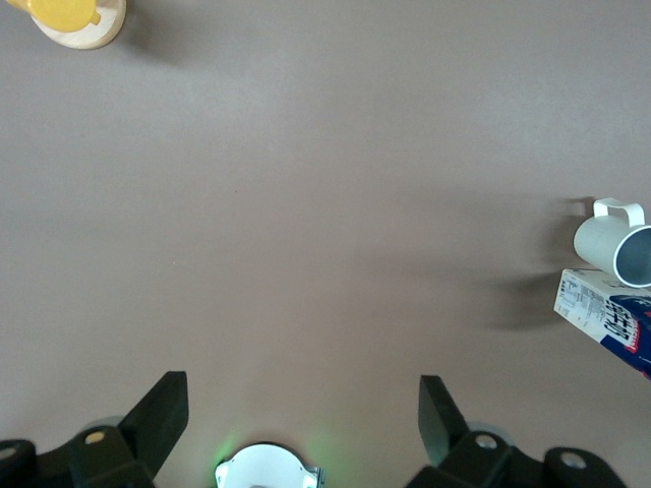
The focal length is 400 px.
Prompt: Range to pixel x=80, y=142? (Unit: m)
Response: About 0.578 m

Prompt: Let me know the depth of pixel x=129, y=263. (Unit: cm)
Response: About 62.9 cm

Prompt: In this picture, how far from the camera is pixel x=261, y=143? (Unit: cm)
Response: About 57.3 cm

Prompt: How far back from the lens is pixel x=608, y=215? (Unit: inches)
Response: About 22.0 in

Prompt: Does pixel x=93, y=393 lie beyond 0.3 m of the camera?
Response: Yep

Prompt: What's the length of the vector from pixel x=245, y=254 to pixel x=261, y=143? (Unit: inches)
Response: About 6.8 in

